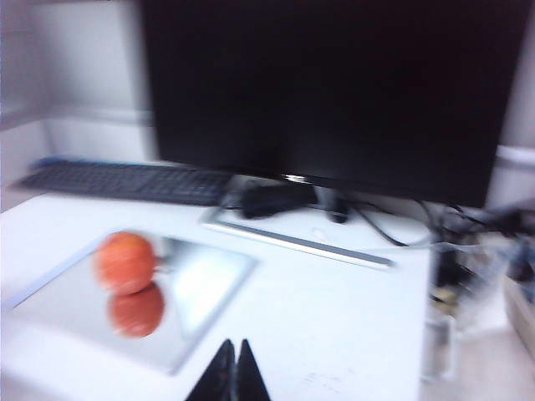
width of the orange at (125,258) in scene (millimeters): 71
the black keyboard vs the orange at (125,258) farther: black keyboard
